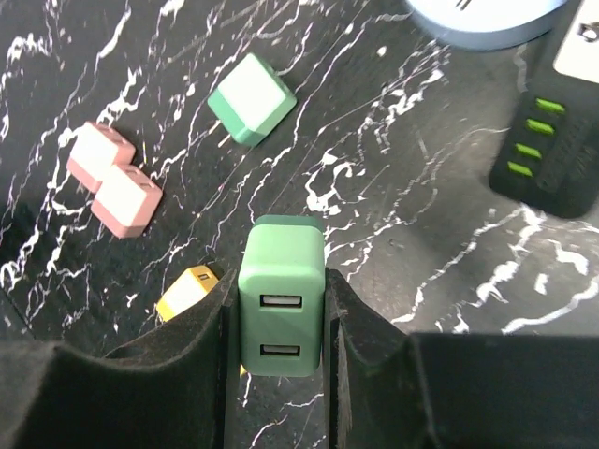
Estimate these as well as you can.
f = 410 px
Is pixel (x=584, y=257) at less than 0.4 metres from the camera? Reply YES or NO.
YES
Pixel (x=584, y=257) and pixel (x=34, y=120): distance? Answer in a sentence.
The distance separating pixel (x=584, y=257) and pixel (x=34, y=120) is roughly 458 millimetres.
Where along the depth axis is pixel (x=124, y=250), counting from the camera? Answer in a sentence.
Pixel (x=124, y=250) appears at a camera distance of 353 millimetres.
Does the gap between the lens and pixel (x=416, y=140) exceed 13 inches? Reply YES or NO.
NO
